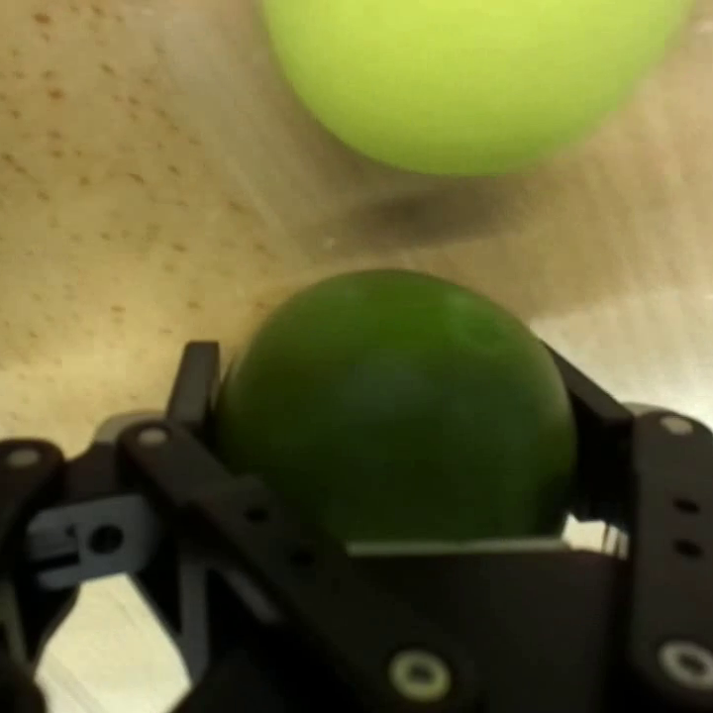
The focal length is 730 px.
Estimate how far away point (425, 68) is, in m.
0.092
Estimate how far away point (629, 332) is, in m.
0.157
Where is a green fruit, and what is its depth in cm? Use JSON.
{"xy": [395, 414], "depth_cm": 11.8}
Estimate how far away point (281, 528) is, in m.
0.087
